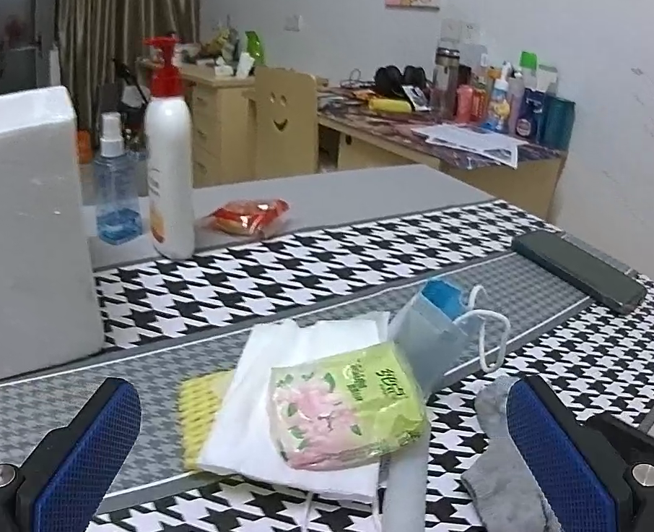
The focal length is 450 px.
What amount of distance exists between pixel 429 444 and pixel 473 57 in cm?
131.9

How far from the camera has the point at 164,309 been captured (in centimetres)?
32.6

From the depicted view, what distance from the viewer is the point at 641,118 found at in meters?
0.901

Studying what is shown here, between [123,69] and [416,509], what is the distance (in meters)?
3.269

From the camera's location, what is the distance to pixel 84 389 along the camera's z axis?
9.56 inches

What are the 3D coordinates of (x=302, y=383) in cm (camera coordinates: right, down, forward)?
(-1.2, 5.7, 21.3)

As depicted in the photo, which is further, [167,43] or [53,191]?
[167,43]

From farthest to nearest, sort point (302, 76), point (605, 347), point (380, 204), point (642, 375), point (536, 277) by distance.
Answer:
1. point (302, 76)
2. point (380, 204)
3. point (536, 277)
4. point (605, 347)
5. point (642, 375)

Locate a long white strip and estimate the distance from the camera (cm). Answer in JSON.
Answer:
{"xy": [402, 521], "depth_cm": 18.1}

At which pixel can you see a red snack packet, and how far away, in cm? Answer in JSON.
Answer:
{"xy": [247, 214], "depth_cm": 44.6}

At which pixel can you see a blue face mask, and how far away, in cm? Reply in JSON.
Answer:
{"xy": [434, 326], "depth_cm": 21.8}

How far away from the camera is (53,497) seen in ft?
0.202

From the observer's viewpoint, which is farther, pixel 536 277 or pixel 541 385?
pixel 536 277

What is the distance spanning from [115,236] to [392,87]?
1.175m

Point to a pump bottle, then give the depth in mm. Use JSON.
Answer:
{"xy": [169, 174], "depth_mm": 353}

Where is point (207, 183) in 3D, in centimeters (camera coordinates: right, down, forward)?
(-57.2, -39.3, 205.3)

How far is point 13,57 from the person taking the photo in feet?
8.750

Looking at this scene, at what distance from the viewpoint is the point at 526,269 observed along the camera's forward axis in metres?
0.437

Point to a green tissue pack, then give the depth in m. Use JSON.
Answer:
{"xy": [348, 409], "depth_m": 0.201}

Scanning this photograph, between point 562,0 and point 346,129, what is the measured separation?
2.511 ft

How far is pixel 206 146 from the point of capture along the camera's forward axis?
6.508 feet

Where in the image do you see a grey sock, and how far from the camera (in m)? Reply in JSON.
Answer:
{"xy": [510, 478], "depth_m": 0.204}

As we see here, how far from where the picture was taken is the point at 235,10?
104.44 inches
